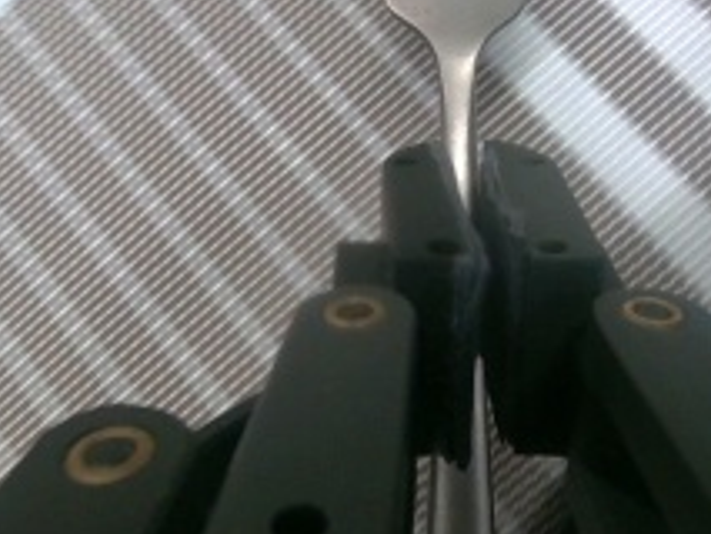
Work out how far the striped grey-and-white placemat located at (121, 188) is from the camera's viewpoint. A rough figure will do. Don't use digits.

six inches

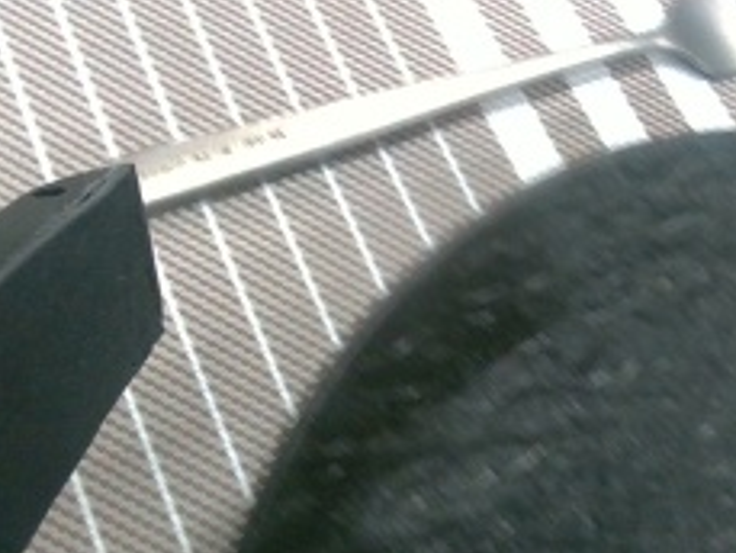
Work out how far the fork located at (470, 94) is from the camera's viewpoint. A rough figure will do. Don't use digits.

six inches

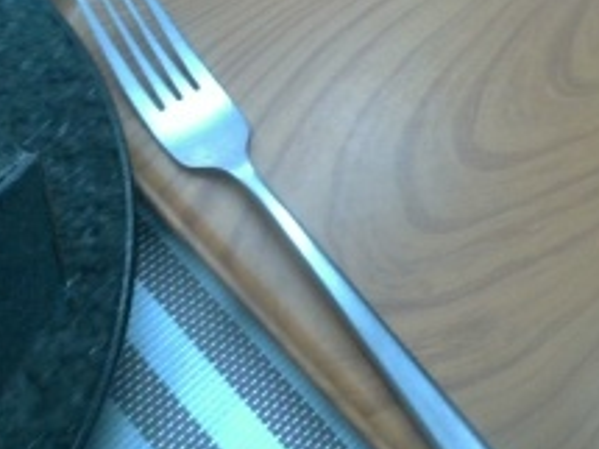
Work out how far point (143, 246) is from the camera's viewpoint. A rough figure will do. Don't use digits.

six inches

